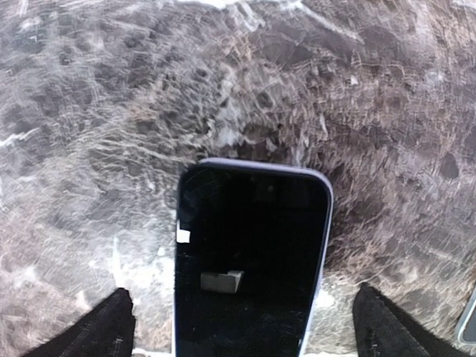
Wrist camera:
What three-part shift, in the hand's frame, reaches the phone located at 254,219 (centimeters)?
right: 0, up: 1, forward: 5
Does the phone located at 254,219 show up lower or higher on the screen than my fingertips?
higher
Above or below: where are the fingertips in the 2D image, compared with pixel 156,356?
above
